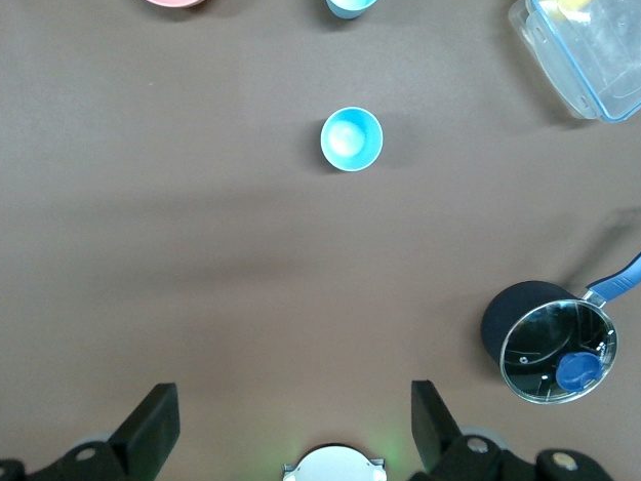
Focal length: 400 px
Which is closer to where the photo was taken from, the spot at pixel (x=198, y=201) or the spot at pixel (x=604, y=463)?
the spot at pixel (x=198, y=201)
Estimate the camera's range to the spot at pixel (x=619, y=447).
~28.2 inches
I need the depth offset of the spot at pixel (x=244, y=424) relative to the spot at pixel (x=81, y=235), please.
~3.7 inches
